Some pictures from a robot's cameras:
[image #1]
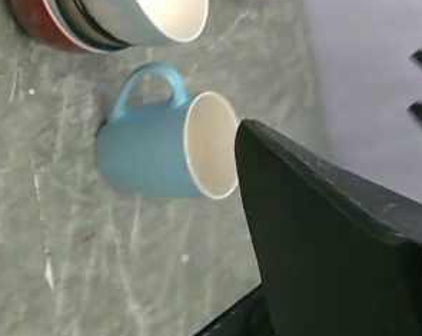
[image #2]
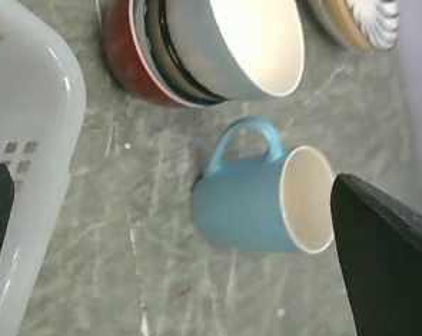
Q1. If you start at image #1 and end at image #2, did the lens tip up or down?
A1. up

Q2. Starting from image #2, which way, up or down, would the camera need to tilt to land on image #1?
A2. down

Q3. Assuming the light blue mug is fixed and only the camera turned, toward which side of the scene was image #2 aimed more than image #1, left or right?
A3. left

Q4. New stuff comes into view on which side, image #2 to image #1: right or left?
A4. right

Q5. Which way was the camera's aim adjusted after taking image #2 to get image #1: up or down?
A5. down

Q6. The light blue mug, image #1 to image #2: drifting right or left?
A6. right

